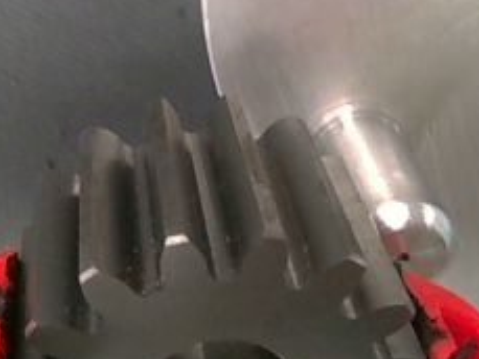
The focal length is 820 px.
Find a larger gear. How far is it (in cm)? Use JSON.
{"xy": [218, 303], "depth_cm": 7.7}
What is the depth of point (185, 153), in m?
0.089
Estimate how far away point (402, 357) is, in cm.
8.0
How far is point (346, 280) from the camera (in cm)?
7.6
